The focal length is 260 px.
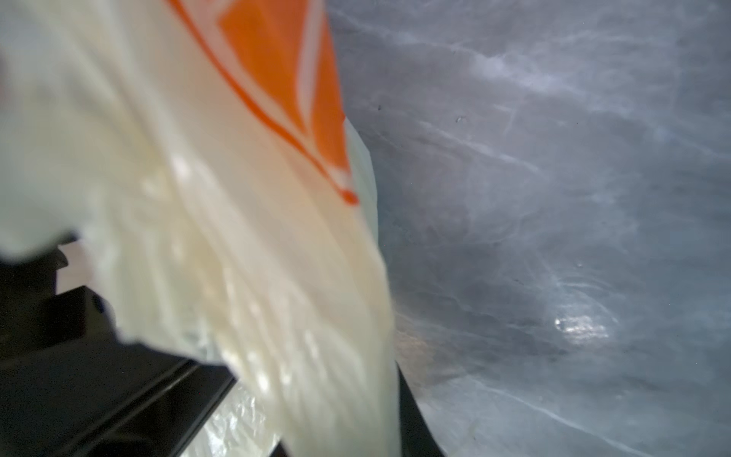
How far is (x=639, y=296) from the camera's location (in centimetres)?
9.4

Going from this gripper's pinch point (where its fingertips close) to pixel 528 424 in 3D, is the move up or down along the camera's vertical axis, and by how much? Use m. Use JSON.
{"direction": "down", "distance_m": 0.032}

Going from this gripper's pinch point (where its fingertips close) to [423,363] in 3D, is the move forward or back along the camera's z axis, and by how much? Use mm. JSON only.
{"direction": "forward", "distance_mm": 33}

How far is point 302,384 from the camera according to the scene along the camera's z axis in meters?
0.075

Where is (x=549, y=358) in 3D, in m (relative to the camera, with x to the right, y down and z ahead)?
(0.080, 0.053, 0.106)

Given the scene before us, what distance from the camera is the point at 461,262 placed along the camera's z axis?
0.117 meters

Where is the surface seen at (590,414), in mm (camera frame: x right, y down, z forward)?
(93, 72, 102)

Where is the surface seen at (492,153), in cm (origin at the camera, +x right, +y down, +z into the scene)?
(5.8, -2.7, 10.9)

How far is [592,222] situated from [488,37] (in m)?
0.081

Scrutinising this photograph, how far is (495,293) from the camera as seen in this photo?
11.2 centimetres

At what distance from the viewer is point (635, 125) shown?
0.297 ft

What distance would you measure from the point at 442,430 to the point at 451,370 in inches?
1.19

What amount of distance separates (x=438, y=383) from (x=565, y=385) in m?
0.051

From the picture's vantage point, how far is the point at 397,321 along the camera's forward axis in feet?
0.433

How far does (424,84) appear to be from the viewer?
0.385 ft

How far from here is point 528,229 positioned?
10.6 cm

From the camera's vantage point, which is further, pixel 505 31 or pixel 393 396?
pixel 505 31

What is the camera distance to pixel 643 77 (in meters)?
0.089

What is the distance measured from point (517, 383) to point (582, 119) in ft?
0.343

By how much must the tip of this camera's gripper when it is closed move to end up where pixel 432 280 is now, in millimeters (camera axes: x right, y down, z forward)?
(37, -24, 29)

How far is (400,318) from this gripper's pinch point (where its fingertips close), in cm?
4.4

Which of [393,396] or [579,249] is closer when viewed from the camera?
[393,396]

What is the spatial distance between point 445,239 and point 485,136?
0.045m

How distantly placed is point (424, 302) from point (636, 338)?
7.7 cm

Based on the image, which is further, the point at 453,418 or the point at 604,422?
the point at 453,418
